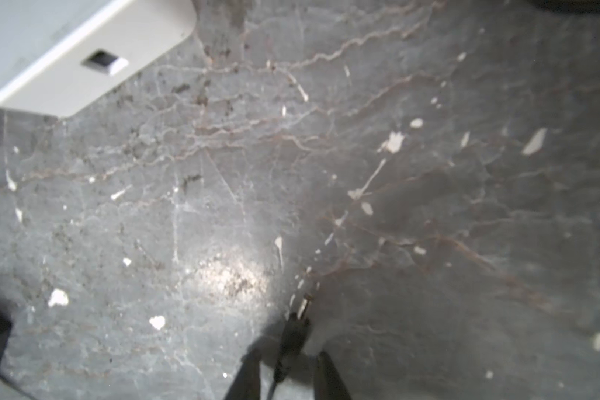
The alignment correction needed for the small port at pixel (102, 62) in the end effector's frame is 5.7cm to the left and 9.5cm up.
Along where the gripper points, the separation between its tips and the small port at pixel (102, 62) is 2.9cm.
